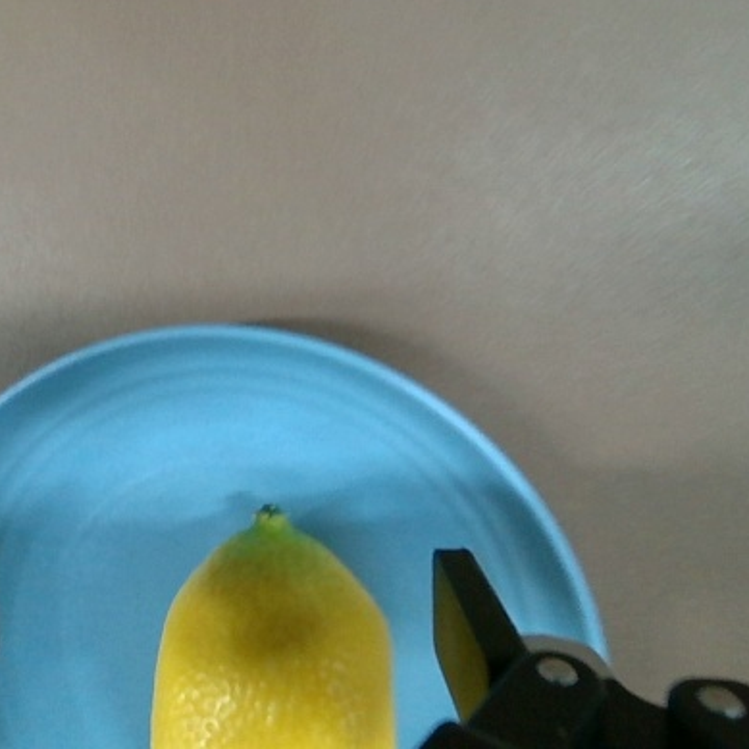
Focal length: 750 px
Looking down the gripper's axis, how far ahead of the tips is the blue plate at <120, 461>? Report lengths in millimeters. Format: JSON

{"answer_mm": 52}

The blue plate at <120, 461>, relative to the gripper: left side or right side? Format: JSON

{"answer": "left"}

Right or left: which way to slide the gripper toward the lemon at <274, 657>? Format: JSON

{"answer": "right"}

